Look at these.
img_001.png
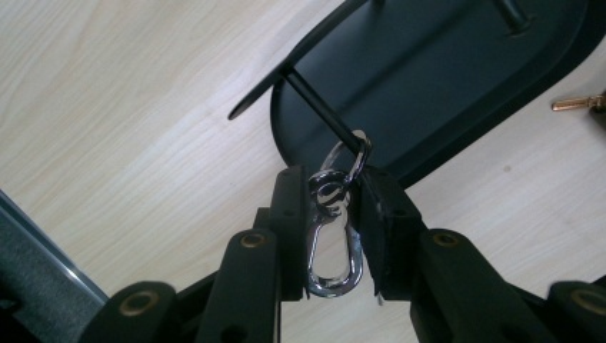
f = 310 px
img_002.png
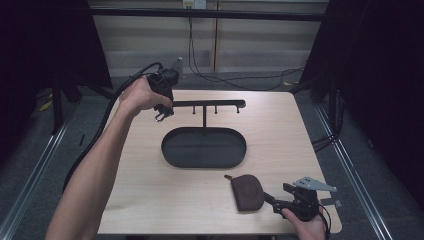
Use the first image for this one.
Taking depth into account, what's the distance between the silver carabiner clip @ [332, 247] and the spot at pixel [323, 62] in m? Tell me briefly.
Approximately 0.178 m.

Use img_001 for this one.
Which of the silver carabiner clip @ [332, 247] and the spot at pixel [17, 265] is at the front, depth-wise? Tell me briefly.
The silver carabiner clip @ [332, 247], it seems.

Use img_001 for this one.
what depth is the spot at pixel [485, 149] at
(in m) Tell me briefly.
Roughly 0.285 m.

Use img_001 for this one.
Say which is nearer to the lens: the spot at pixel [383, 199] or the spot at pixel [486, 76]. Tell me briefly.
That's the spot at pixel [383, 199].

